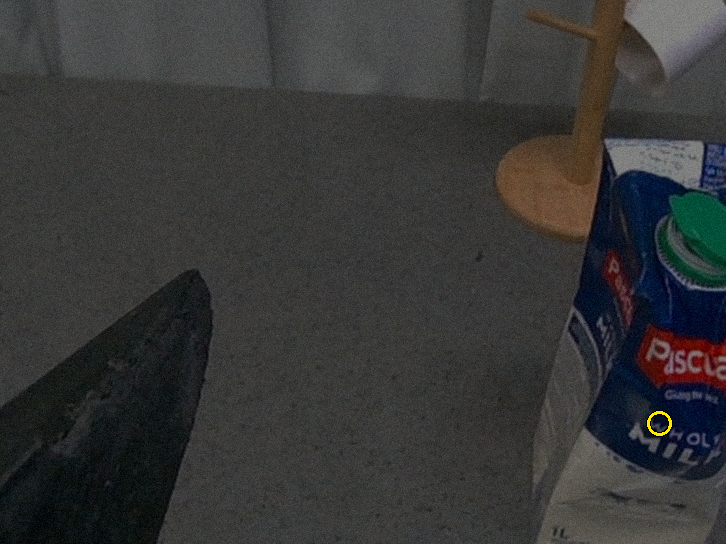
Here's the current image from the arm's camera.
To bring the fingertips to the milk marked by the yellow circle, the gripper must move 0.06m to the right, 0.14m down and 0.10m forward.
